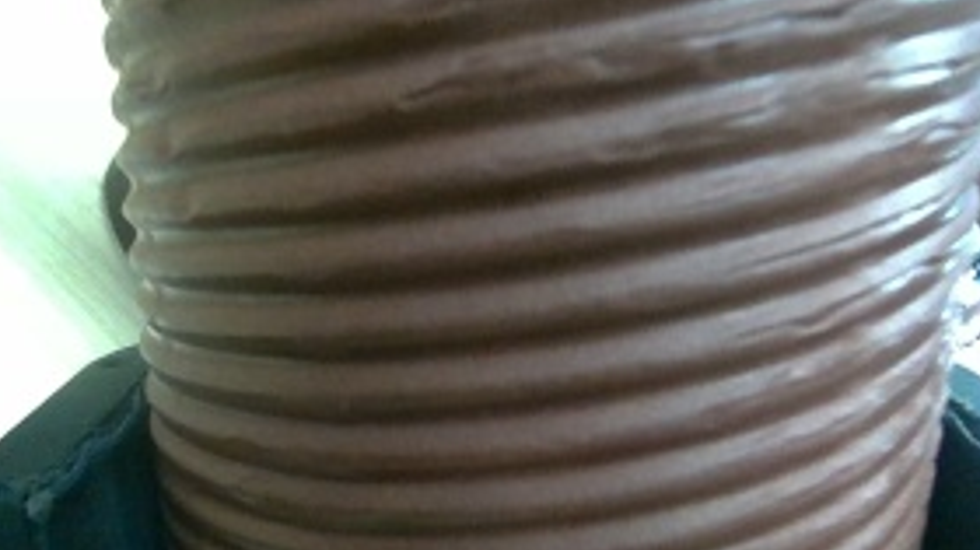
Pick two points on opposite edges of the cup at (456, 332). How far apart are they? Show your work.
True size ≈ 6.3 cm
Edge pixels: (148, 332), (939, 332)
Size in the image = 939 − 148 = 791 px
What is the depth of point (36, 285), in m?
0.188
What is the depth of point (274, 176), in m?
0.050
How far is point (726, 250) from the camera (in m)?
0.047
